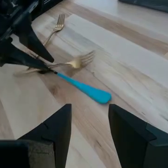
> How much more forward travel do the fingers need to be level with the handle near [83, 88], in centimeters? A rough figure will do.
14 cm.
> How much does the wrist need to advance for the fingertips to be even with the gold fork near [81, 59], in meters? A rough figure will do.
0.20 m.
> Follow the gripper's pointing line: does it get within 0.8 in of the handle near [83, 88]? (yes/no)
No.
